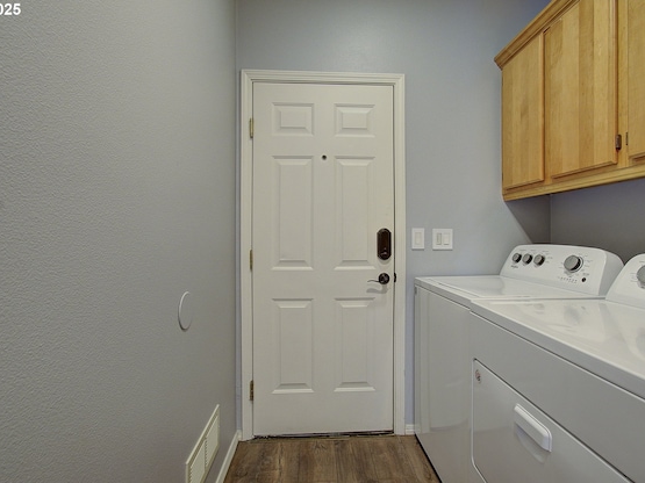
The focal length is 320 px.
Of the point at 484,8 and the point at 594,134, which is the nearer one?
the point at 594,134

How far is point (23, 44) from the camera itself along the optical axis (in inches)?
20.3

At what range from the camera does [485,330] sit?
1013 mm

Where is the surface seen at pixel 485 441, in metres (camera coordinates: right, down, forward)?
(0.54, 0.66, 1.01)

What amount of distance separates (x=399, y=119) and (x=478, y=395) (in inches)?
57.2

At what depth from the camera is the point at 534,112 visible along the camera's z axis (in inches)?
58.9

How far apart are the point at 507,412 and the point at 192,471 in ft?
3.51

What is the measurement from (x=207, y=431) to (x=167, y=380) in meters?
0.49

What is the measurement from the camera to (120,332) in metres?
0.75

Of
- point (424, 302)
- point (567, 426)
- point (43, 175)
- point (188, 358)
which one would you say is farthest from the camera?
point (424, 302)

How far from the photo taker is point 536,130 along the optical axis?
1.49 meters

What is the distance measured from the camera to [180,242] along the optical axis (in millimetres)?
1104

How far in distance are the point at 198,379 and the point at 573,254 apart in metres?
1.64

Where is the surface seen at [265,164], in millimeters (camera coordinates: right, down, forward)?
(-320, -441, 1822)

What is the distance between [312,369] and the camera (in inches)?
71.4

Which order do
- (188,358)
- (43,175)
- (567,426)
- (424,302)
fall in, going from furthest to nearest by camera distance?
(424,302), (188,358), (567,426), (43,175)

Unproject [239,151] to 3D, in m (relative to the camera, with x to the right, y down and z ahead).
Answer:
(-0.46, -0.51, 1.82)

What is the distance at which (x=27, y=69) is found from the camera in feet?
1.71

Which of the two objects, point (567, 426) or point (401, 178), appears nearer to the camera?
point (567, 426)

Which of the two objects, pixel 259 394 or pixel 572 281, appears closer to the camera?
pixel 572 281

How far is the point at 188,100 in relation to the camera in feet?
3.87

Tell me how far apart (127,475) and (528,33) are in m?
2.28

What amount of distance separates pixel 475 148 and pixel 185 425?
1.96 meters
